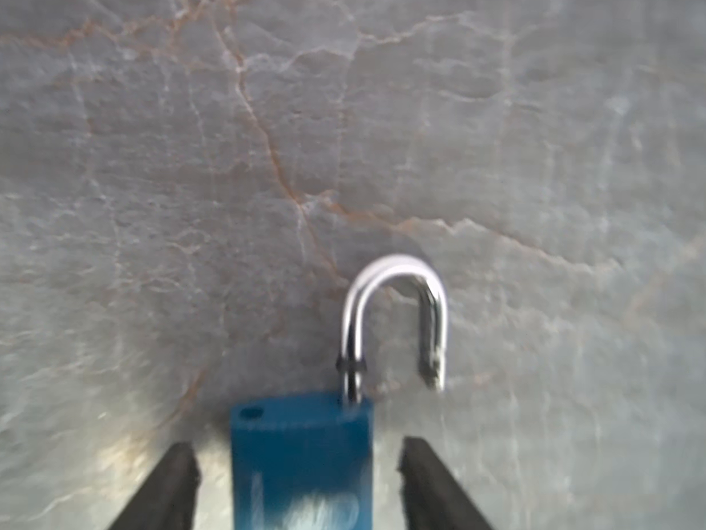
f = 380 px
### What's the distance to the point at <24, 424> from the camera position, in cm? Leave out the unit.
8.8

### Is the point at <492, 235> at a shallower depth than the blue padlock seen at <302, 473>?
nope

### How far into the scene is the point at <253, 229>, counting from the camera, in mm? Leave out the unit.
98

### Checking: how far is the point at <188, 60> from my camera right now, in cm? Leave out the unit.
8.7

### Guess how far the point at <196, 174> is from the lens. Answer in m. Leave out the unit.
0.091

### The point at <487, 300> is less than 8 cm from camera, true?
nope

